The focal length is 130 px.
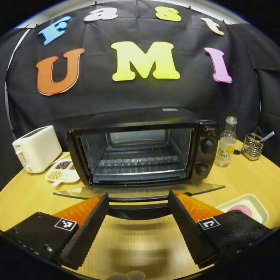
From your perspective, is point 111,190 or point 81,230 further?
point 111,190

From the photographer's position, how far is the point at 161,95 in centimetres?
53.3

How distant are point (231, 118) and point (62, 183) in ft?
1.84

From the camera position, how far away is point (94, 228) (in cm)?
7.8

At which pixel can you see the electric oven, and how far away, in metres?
(140, 149), 0.414 metres

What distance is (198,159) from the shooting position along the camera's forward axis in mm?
246

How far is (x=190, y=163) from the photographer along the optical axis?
0.840ft

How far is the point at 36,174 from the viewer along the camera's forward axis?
337mm

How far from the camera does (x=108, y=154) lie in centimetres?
38.6

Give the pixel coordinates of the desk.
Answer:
(253, 182)

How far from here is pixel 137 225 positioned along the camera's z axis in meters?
0.19

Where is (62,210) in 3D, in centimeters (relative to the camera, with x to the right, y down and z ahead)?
(-7.4, 7.7, 8.3)

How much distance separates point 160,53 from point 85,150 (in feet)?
2.00

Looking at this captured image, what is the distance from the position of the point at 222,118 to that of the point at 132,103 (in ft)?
1.68

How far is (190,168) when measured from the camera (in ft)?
0.85

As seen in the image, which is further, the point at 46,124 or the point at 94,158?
the point at 46,124

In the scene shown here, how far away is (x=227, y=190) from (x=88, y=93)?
0.66 meters

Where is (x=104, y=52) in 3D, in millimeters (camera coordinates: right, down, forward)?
(-172, -488, 450)

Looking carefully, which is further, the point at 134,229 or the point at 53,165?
the point at 53,165
